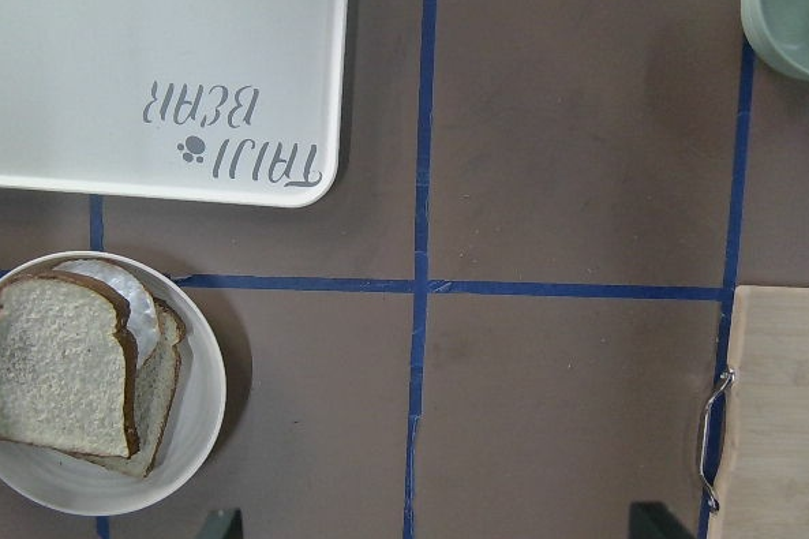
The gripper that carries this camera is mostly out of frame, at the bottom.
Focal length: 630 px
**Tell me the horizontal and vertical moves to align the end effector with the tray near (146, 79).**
187 mm left / 177 mm up

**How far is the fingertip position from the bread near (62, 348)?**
370 mm

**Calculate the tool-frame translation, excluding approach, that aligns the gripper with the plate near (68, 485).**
256 mm left / 127 mm down

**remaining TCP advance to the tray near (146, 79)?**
324 mm

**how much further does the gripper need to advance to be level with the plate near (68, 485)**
313 mm

